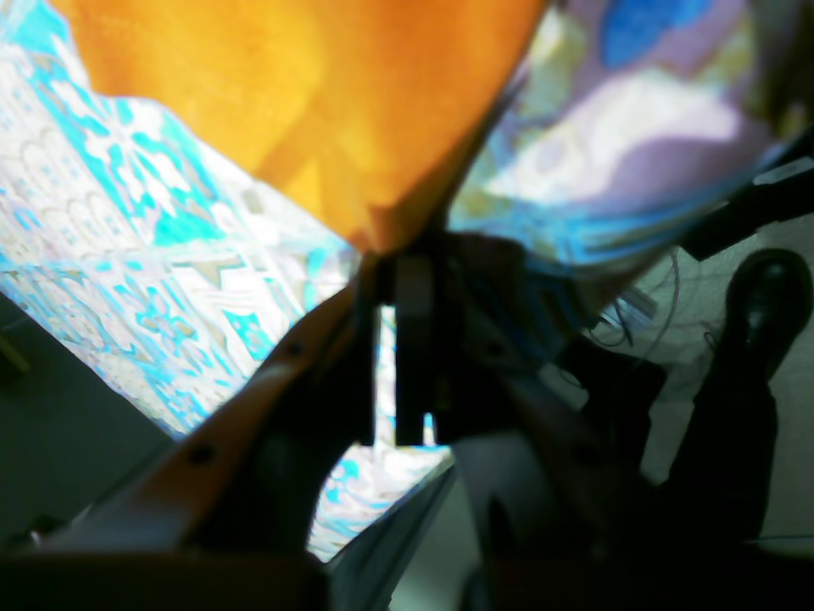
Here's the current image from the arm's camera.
| farther target (the black shoe located at (768, 295), the orange cloth located at (335, 90)) | black shoe |
| length of the black shoe located at (768, 295) (cm) | 19.2 |
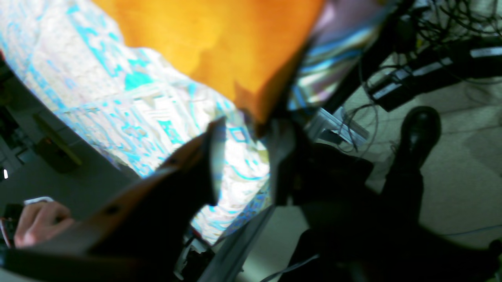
| farther target (the black shoe located at (421, 127), the orange cloth located at (230, 41)) | black shoe |
